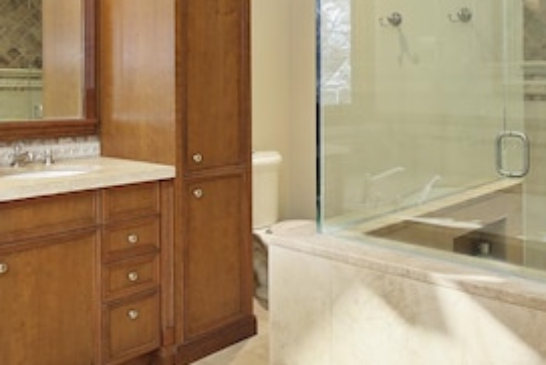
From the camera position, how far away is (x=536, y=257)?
1.71 metres

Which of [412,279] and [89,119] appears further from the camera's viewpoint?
[89,119]

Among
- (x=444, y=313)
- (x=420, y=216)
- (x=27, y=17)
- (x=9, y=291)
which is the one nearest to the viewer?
(x=444, y=313)

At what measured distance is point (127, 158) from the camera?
3002 mm

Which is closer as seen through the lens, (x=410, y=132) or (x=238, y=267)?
(x=410, y=132)

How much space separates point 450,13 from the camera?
2.21 metres

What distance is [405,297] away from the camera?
4.72 feet

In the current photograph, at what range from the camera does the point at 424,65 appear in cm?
215

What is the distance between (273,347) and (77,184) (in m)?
1.13

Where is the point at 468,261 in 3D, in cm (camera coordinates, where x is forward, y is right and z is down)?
(151, 48, 18)

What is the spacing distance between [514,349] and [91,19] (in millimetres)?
2525

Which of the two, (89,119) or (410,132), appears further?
(89,119)

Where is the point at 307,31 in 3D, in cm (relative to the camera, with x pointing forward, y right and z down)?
(426, 25, -110)

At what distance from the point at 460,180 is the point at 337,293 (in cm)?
85

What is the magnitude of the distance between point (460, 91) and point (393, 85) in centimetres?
32

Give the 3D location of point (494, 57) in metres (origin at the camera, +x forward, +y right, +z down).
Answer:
(2.35, 0.89, -0.50)

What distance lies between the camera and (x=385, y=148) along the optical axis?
2.01 meters

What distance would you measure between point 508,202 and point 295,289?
95 cm

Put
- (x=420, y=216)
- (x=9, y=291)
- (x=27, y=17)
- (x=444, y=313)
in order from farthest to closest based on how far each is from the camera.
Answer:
(x=27, y=17)
(x=9, y=291)
(x=420, y=216)
(x=444, y=313)

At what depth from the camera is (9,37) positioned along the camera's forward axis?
278 cm

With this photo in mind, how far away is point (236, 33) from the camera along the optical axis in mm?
2987

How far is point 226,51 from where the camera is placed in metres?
2.95

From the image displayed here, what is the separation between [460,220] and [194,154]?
137 centimetres
